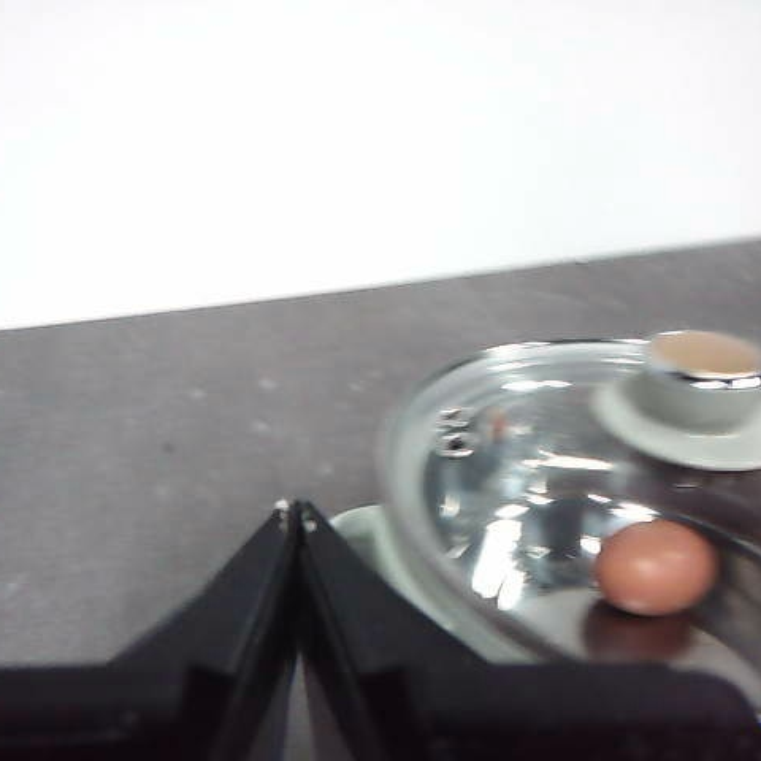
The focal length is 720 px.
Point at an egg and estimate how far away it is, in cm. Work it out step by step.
Pixel: (655, 569)
Endpoints: (656, 520), (656, 614)
Size in the image = 614 - 520 = 94 px
Physical size: about 4.4 cm
Depth = focal length * physical size / size in the image = 720 * 4.4 / 94 = 33.7 cm
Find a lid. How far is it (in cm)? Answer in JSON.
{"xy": [531, 451], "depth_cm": 37.9}
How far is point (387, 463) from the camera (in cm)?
30.8
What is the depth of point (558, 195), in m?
0.845
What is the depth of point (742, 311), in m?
0.739
